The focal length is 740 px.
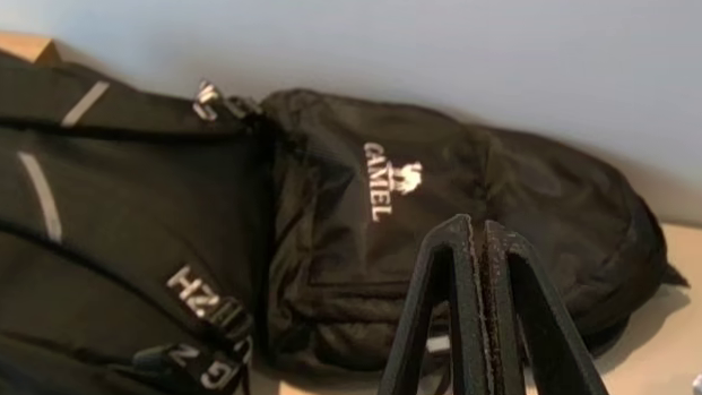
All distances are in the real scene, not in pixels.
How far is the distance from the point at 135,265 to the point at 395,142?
27.7 cm

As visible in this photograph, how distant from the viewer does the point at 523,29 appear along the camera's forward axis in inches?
26.71

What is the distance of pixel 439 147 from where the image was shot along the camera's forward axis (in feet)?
2.337

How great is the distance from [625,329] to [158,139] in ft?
1.550

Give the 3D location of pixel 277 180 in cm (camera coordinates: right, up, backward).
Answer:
(-7.3, 1.6, -76.1)

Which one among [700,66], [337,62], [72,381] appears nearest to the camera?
[72,381]

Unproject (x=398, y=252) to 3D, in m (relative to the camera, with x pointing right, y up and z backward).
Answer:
(0.043, -0.050, -0.656)

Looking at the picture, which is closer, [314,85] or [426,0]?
[426,0]

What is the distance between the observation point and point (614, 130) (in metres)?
0.729

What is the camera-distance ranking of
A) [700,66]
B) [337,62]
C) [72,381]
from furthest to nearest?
[337,62] > [700,66] > [72,381]

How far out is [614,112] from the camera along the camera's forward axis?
0.714 m

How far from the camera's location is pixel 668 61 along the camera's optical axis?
659mm

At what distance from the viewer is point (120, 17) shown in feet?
2.627

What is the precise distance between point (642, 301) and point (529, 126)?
21.5 cm

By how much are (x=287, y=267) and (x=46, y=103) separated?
242 mm

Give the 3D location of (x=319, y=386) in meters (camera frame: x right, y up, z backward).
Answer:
(-0.029, -0.176, -0.678)

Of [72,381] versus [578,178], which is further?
[578,178]

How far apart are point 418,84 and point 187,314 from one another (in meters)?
0.342

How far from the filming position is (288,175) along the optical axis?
754 millimetres

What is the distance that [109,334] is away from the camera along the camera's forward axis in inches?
21.32

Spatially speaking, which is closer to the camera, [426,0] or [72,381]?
[72,381]

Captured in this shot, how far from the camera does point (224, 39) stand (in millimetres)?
784

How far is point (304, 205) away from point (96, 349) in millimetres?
255
